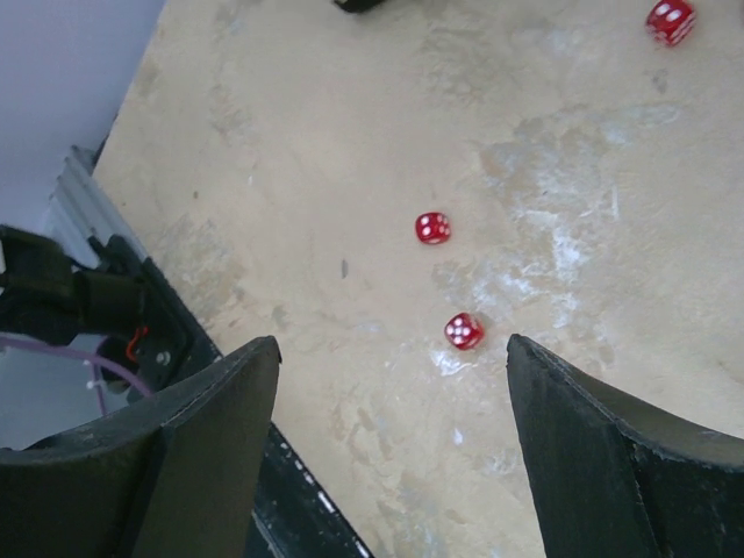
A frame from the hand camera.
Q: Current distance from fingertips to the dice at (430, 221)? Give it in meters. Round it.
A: 0.20 m
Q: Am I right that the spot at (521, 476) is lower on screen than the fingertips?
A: yes
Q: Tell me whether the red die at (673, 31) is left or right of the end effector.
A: right
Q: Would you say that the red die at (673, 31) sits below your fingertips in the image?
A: no
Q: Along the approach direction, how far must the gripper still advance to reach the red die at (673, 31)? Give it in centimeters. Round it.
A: 19 cm
